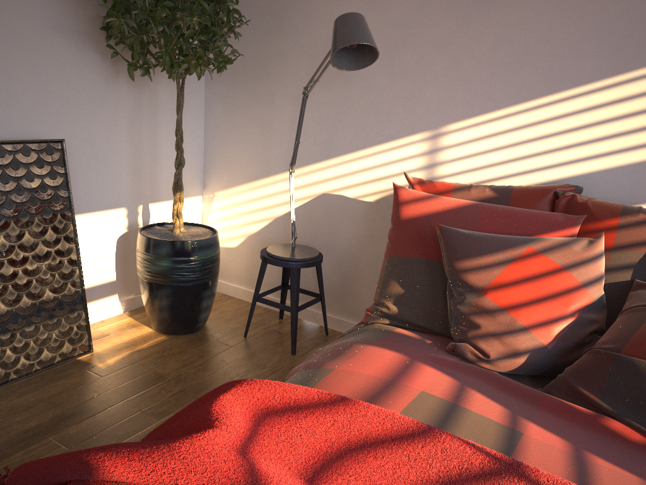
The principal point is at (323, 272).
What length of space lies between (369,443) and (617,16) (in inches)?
78.8

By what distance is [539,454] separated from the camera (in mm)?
1320

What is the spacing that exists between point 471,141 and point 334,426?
70.2 inches

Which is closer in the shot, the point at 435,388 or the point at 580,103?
the point at 435,388

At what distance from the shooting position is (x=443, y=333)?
2016 mm

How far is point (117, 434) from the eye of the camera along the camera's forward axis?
2.14 metres

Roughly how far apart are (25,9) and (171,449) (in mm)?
2189

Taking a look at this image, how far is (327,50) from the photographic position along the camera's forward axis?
2.90m

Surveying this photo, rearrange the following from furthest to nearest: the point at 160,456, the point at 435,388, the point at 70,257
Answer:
the point at 70,257 → the point at 435,388 → the point at 160,456

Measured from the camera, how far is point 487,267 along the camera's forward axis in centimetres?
189

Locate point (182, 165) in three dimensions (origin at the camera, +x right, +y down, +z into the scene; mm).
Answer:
(-717, -549, 2855)

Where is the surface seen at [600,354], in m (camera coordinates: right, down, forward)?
(0.80, 0.23, 1.61)

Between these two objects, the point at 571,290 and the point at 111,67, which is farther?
the point at 111,67

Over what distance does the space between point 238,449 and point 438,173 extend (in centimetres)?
193

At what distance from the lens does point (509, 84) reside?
8.10 ft

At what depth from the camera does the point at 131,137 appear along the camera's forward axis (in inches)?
119

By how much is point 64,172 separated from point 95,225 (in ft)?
1.53

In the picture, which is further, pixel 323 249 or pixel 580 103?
pixel 323 249

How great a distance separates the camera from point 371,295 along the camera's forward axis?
309cm

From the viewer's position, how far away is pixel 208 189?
11.7 feet

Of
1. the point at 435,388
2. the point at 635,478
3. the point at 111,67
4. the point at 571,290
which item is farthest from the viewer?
the point at 111,67

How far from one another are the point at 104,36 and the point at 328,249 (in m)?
1.57

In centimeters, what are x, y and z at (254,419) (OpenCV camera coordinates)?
(-16, 35, 132)
